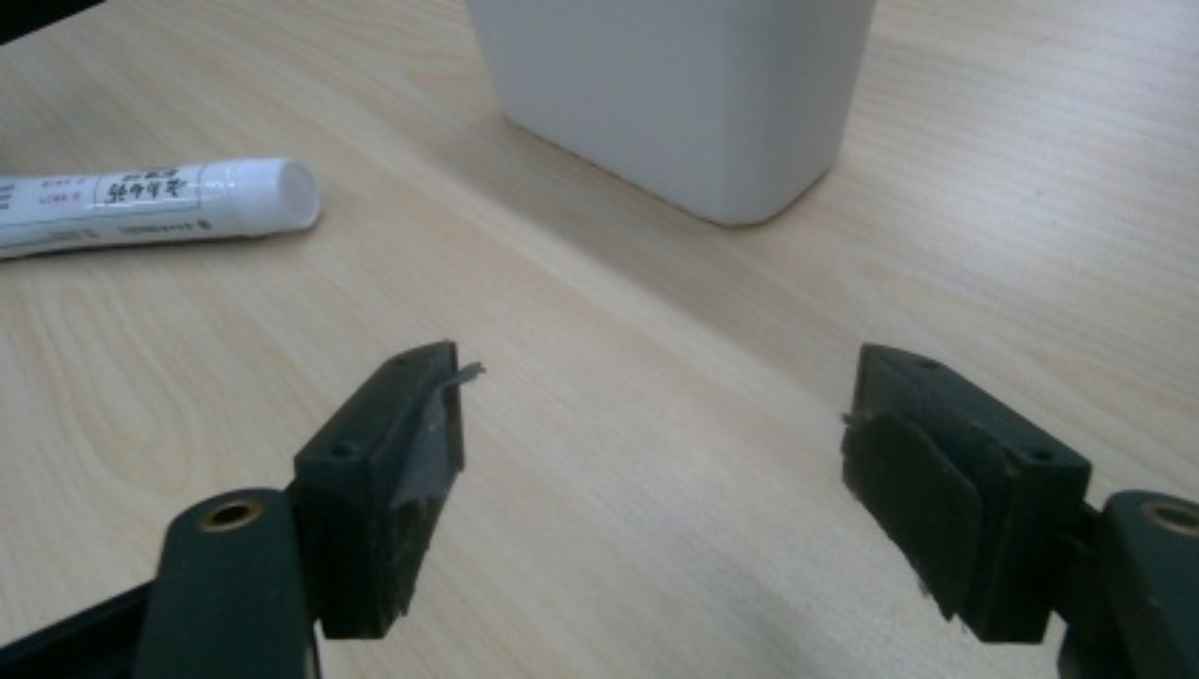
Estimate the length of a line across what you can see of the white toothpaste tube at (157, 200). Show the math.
Real size ≈ 2.8 cm
Opposite edges: (155, 168), (161, 241)
Size in pixels = √((161 − 155)² + (241 − 168)²) = 73 px
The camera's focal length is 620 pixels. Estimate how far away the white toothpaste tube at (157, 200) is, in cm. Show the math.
Depth = focal length × real size / size in pixels = 620 × 2.8 / 73 = 23.8 cm
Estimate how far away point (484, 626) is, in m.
0.150
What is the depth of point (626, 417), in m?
0.179
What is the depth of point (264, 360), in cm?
20.9
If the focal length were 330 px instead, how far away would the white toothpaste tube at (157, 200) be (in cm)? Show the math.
Depth = focal length × real size / size in pixels = 330 × 2.8 / 73 = 12.7 cm
